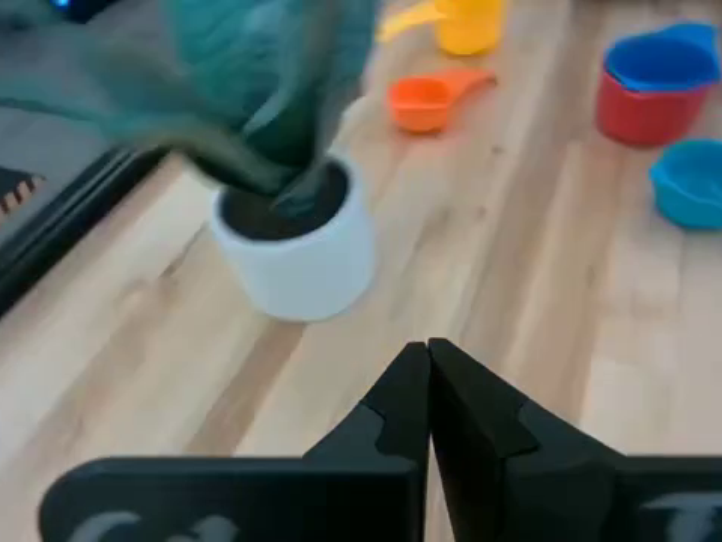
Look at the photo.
In the camera's view, which direction should the gripper travel to get farther from the blue measuring cup seen at (667, 60), right or left?
Options: left | right
Answer: left
Is nudging the blue measuring cup seen at (667, 60) to the right in the camera frame the way to close the gap between it and the gripper?
Options: yes | no
Answer: no
